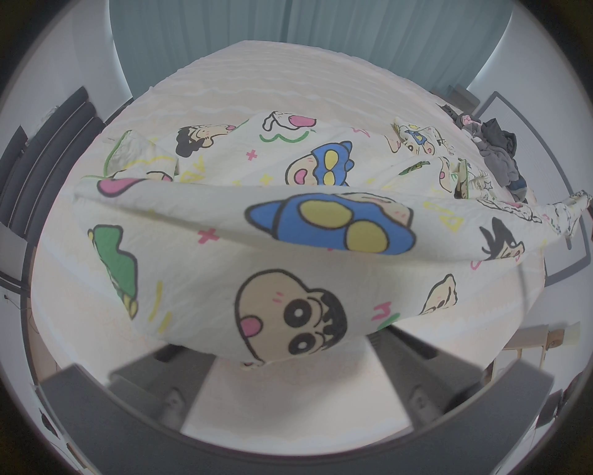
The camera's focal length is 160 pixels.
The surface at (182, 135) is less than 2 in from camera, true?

No.

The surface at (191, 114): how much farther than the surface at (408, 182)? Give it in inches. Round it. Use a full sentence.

Taking the surface at (408, 182) as the reference, the surface at (191, 114) is farther away by 1 in.

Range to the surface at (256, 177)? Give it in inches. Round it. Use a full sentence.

Seen from the camera, the surface at (256, 177) lies at a depth of 4 in.

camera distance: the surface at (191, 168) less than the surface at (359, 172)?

Yes.

